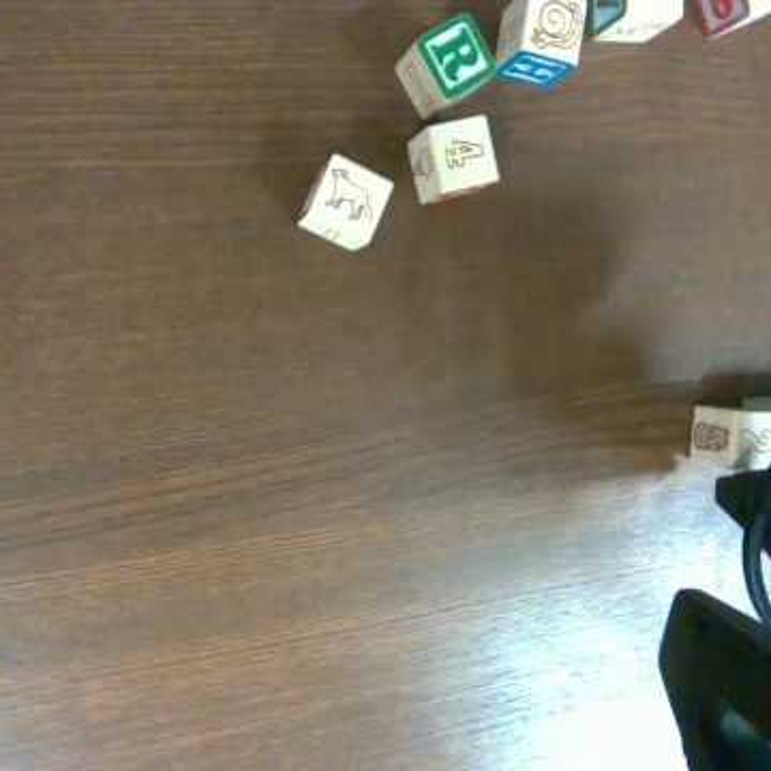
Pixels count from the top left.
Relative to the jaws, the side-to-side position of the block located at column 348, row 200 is 9 mm right.
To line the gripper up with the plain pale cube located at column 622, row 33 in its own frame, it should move 147 mm right and 79 mm up.
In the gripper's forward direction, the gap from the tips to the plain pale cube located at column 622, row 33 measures 316 mm.
